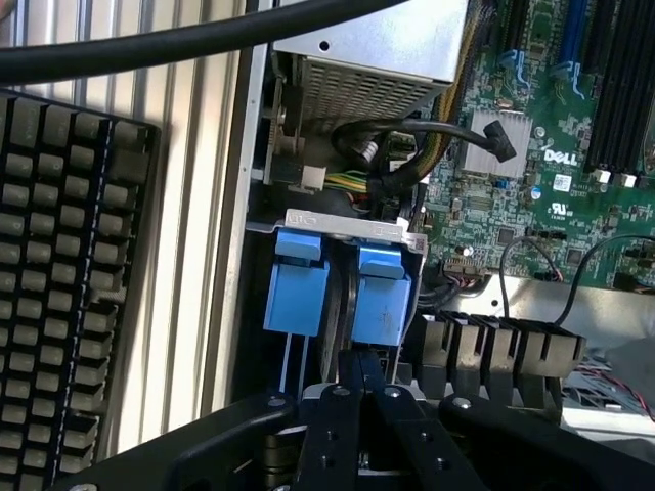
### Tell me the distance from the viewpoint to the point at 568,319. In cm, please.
32.9cm

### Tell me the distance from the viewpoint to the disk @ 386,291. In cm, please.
15.5cm

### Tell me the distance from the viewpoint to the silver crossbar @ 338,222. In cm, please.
14.9cm

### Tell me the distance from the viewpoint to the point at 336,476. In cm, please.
7.3cm

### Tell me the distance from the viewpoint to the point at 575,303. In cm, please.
32.8cm

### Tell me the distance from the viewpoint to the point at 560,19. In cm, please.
28.3cm

